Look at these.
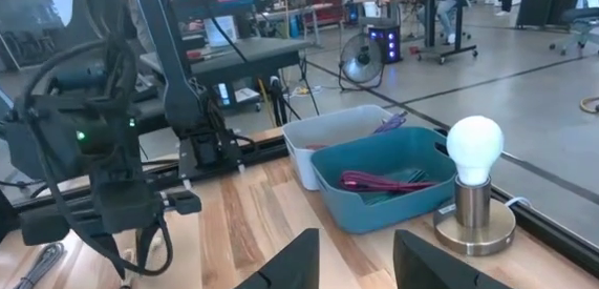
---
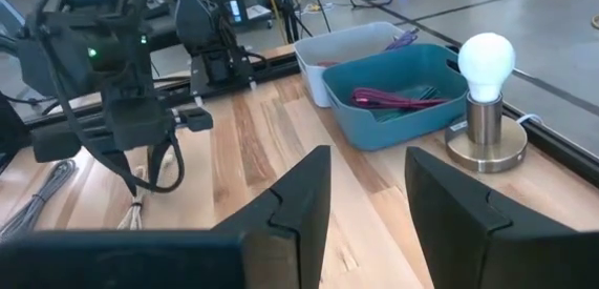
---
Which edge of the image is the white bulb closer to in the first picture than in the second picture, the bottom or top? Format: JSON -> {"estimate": "bottom"}
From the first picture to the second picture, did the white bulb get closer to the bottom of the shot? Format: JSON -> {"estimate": "no"}
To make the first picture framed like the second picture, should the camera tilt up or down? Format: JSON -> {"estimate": "down"}
